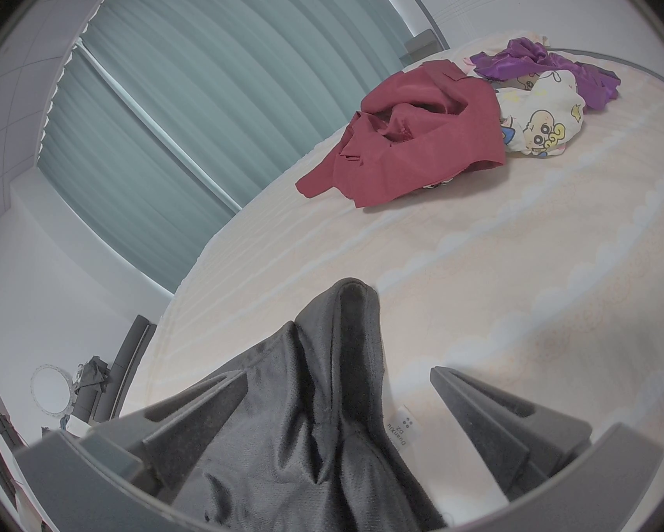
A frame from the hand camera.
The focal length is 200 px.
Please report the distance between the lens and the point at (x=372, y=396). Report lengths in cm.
10.4 centimeters or so.
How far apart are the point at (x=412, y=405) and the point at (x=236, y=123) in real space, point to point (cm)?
My estimate is 164.5 centimeters.
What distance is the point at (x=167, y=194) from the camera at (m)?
Roughly 1.381 meters from the viewpoint.
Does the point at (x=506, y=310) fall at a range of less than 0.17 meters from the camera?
Yes
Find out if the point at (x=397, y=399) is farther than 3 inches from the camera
Yes
